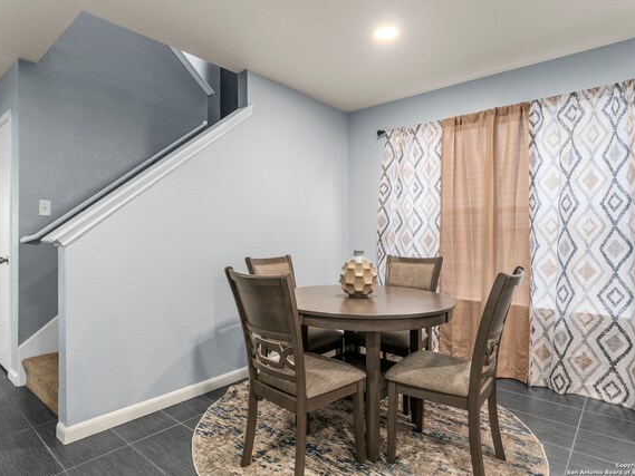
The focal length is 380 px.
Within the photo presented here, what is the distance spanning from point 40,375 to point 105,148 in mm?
1887

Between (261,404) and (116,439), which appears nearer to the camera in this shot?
(116,439)

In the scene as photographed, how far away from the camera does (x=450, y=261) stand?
3.44 m

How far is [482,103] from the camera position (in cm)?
333

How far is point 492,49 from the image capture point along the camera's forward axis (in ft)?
9.23

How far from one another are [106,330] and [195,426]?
782 millimetres

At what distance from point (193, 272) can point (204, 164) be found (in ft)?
2.62

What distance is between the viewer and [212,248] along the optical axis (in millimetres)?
2834

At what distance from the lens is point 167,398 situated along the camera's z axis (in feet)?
8.23

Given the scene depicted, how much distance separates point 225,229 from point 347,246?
65.9 inches

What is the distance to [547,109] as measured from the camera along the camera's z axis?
9.85ft

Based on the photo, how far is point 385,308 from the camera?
201cm

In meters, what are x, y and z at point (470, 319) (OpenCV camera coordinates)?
(1.32, 0.71, 3.34)

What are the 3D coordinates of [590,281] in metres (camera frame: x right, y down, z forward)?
(1.96, 0.31, 2.80)

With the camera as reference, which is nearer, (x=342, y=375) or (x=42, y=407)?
(x=342, y=375)

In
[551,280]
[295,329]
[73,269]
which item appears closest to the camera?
[295,329]

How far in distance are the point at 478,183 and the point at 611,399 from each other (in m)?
1.82

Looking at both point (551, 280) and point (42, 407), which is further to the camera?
point (551, 280)

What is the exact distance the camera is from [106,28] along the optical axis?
3.32 m

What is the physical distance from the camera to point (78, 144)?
10.3 ft

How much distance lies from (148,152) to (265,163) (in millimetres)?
1228

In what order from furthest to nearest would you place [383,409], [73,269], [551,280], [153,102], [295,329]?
[153,102] > [551,280] > [383,409] > [73,269] > [295,329]

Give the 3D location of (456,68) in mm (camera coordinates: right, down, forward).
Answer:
(1130, -1377, 3129)
